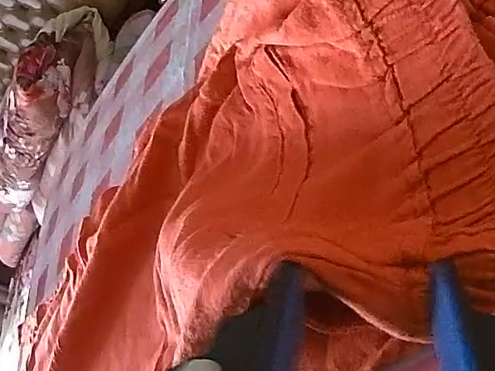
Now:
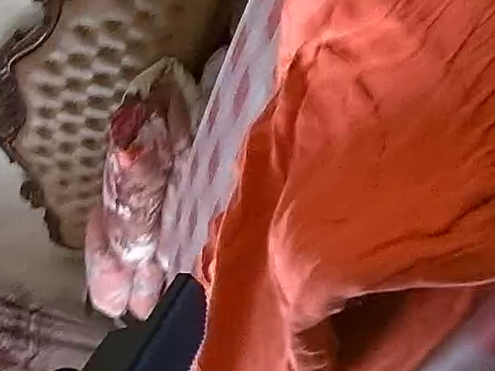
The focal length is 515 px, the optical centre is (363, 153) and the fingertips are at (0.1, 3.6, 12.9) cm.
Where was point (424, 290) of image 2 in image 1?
[328, 336]
